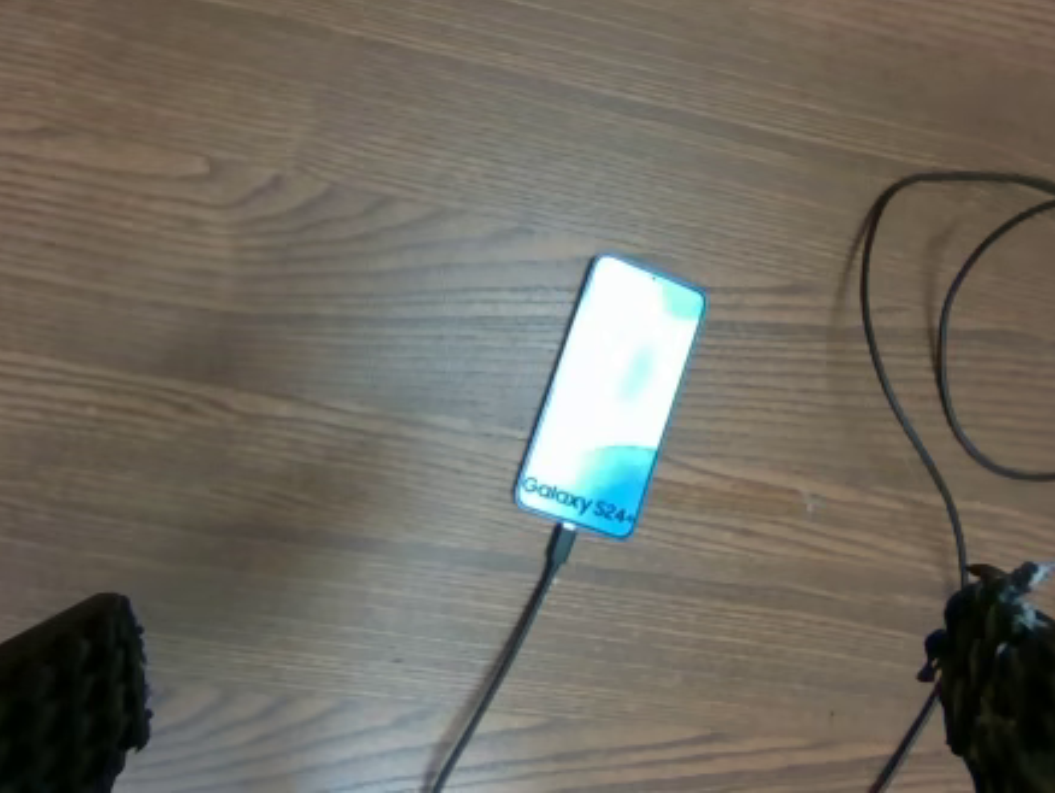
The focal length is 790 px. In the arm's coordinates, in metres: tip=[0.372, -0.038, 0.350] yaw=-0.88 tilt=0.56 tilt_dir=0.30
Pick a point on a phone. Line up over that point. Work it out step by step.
Phone: at (584, 478)
Where the gripper would land: (371, 457)
Offset right in the image: about 0.123 m
Offset up in the image: about -0.012 m
Image right, in the arm's axes = (cos(yaw), sin(yaw)) = (cos(-0.88), sin(-0.88)) = (0.637, -0.771)
Image up, in the arm's axes = (-sin(yaw), cos(yaw)) = (0.771, 0.637)
Move = offset right * image right + offset up * image up = 0.123 * (0.637, -0.771) + (-0.012) * (0.771, 0.637) = (0.069, -0.102) m
Target = tip + move = (0.372, -0.038) + (0.069, -0.102) = (0.441, -0.140) m
Length of the move = sqrt(0.069^2 + (-0.102)^2) = 0.123 m
Lined up before the move (within 0.02 m)? 0.123 >= 0.02, so no
